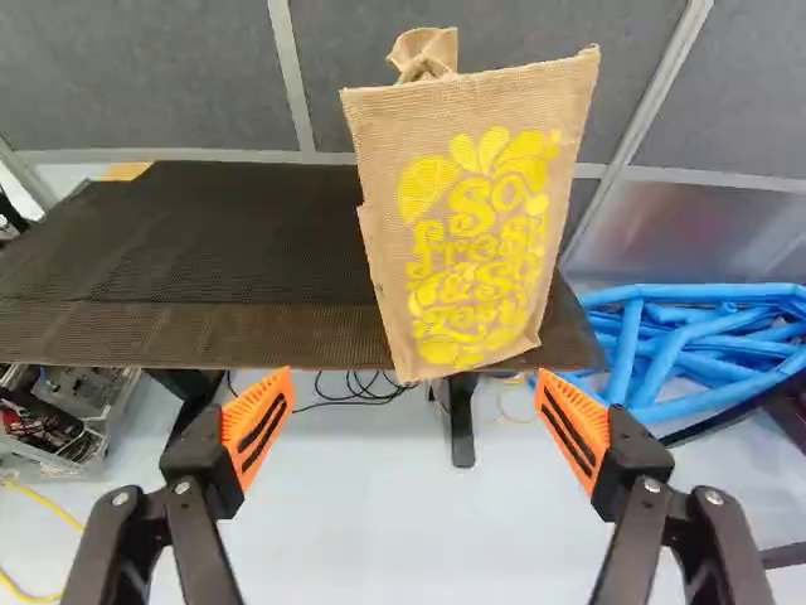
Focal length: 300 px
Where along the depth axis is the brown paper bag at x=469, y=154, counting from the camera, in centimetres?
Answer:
24.8
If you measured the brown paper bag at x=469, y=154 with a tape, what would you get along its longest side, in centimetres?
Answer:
31.9
